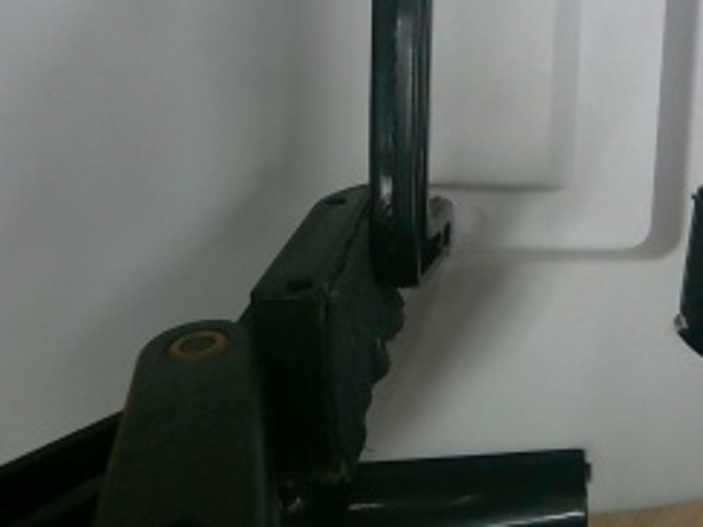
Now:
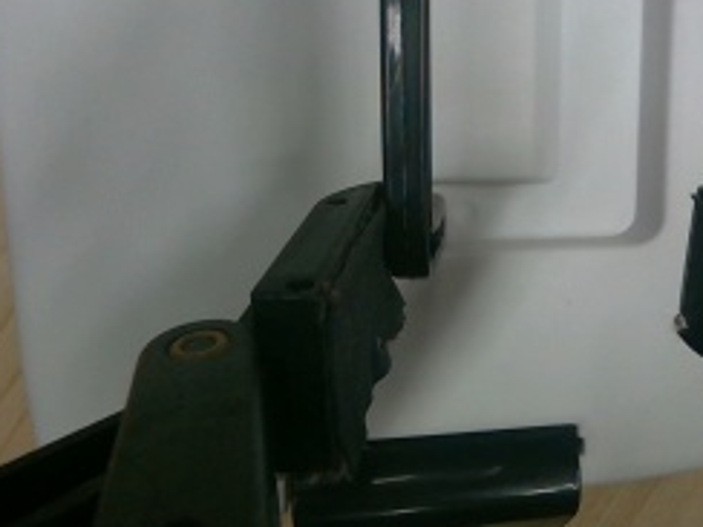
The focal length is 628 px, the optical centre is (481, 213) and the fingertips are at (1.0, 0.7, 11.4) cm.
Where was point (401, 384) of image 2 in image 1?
[405, 402]
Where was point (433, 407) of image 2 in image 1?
[437, 427]
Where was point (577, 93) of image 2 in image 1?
[596, 96]
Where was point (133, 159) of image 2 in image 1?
[112, 156]
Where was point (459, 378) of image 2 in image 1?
[467, 397]
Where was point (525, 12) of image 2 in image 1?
[544, 11]
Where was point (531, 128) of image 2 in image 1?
[547, 131]
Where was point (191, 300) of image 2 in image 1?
[173, 312]
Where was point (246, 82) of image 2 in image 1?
[233, 78]
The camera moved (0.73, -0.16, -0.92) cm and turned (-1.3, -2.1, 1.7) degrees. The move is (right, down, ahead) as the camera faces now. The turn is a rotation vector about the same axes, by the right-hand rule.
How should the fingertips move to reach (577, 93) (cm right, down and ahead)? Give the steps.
Match in image 1: (596, 96)
Lens distortion: small
Without the rotation = (596, 96) rotated by (1.3, 2.1, -1.7) degrees = (617, 77)
Disparity in x = 617 − 577 = 40 px
Pixels from centre = 617 − 481 = 136 px
Depth = (focal length × move right − pixels from centre × move ahead) ÷ disparity = (628 × 0.73 − 136 × (-0.92)) ÷ 40 = (458.44 − (-125.12)) ÷ 40 = 583.56 ÷ 40 = 14.6 cm
Right of the camera = (x − centre x) × depth ÷ focal length = (577 − 481) × 14.6 ÷ 628 = 2.2 cm
Down from the camera = (y − centre y) × depth ÷ focal length = (93 − 213) × 14.6 ÷ 628 = -2.8 cm
Offset = (right, down, depth) − fingertips = (2.2, -2.8, 14.6) − (1.0, 0.7, 11.4) = (1.2, -3.5, 3.2) cm
Between the fingers? no
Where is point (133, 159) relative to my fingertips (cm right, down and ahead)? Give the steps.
Match in image 1: (112, 156)
Lens distortion: small
Without the rotation = (112, 156) rotated by (1.3, 2.1, -1.7) degrees = (140, 153)
Disparity in x = 140 − 133 = 7 px, too small to triangulate
Depth by eye ≈ 13.5 cm
Right of the camera = (x − centre x) × depth ÷ focal length = (133 − 481) × 13.5 ÷ 628 = -7.5 cm
Down from the camera = (y − centre y) × depth ÷ focal length = (159 − 213) × 13.5 ÷ 628 = -1.2 cm
Offset = (right, down, depth) − fingertips = (-7.5, -1.2, 13.5) − (1.0, 0.7, 11.4) = (-8.5, -1.9, 2.1) cm
Between the fingers? no
